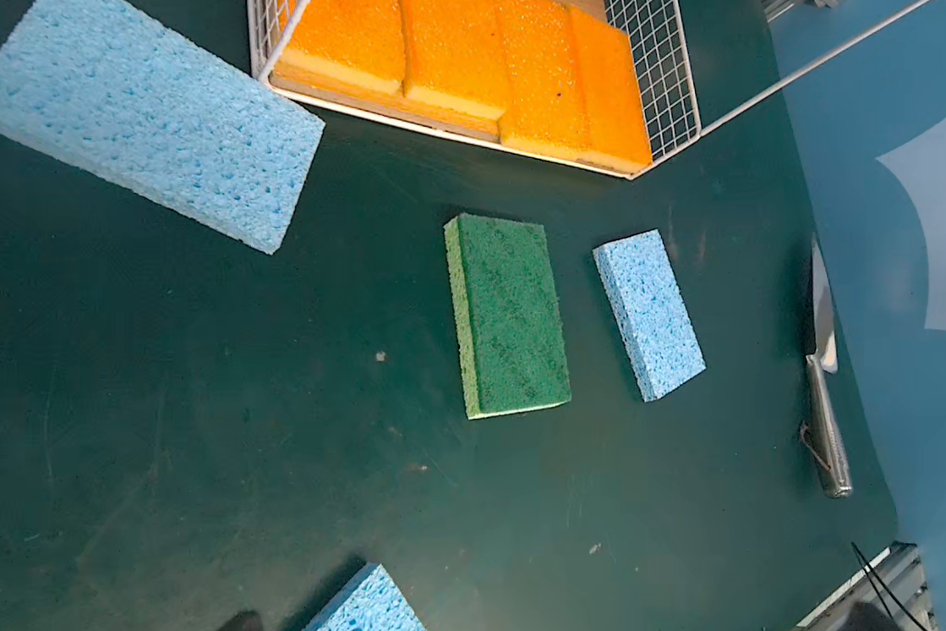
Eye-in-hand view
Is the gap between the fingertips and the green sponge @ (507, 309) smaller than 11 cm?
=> nope
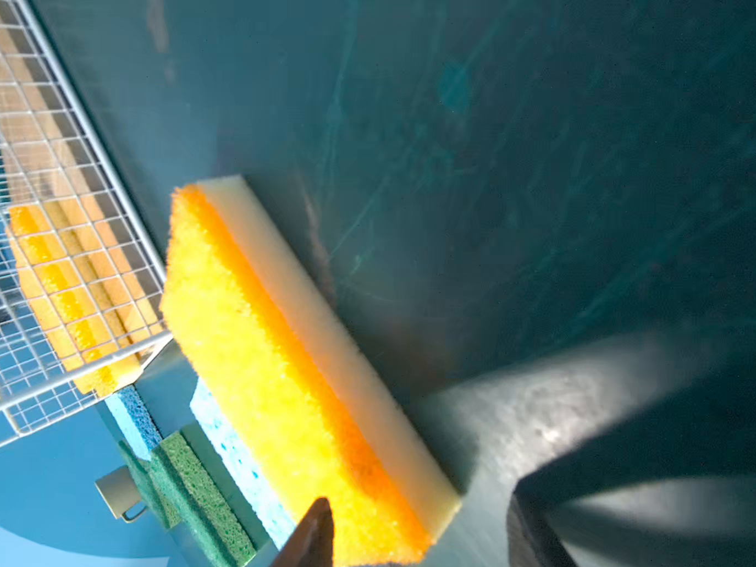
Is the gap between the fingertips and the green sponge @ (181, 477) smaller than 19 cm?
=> nope
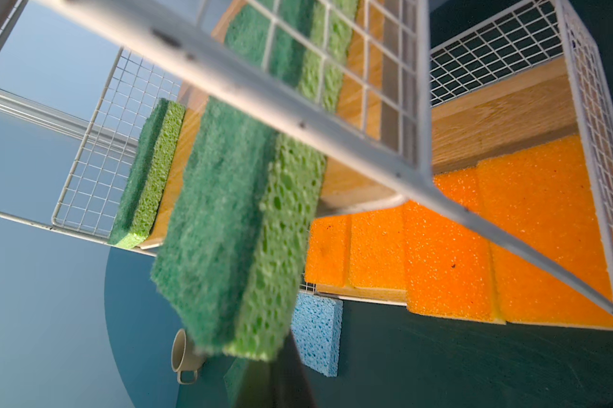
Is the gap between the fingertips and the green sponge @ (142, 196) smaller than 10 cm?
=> nope
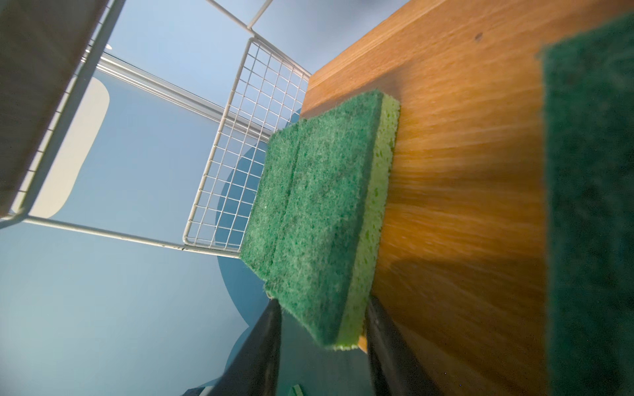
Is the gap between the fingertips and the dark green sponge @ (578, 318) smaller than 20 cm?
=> yep
